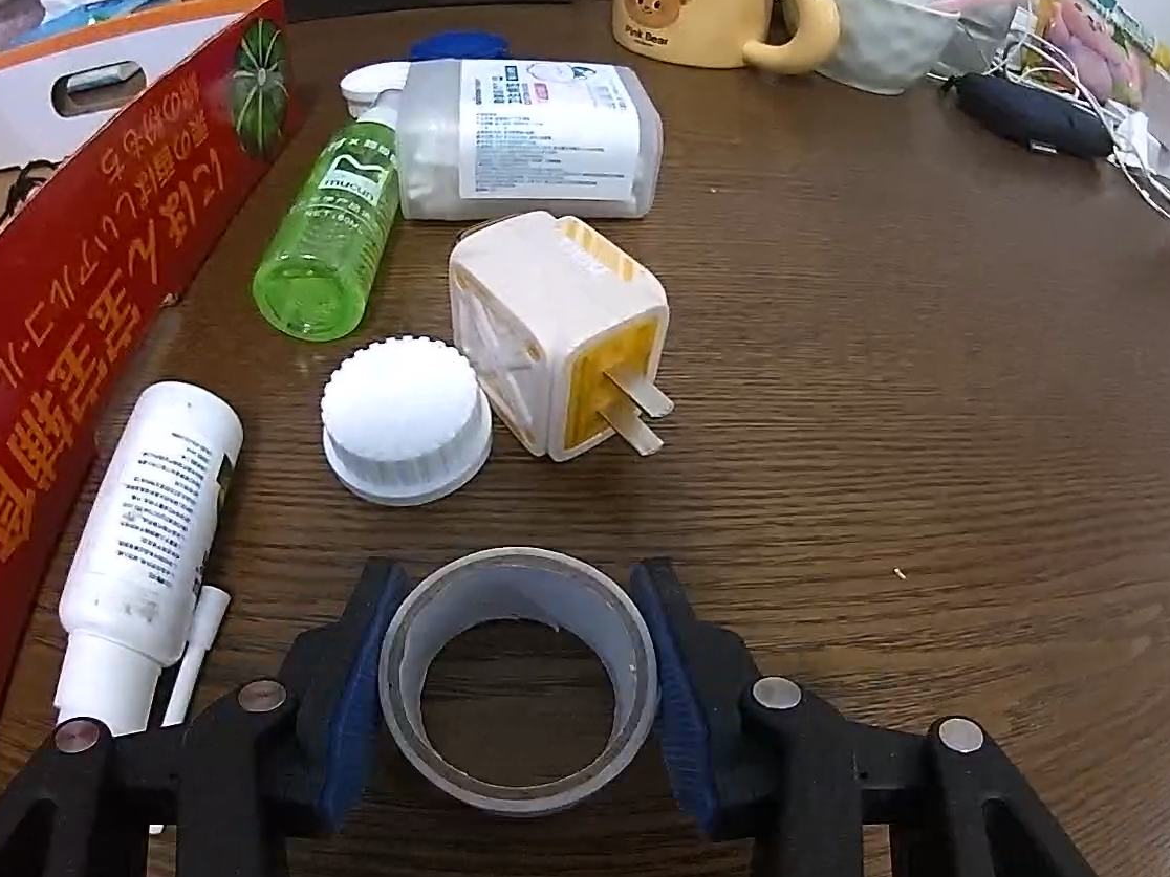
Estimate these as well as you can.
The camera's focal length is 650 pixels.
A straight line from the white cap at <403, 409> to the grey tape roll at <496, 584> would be 4.6 centimetres long.
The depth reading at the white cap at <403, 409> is 14.1 centimetres.
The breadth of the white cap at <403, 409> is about 3.8 centimetres.
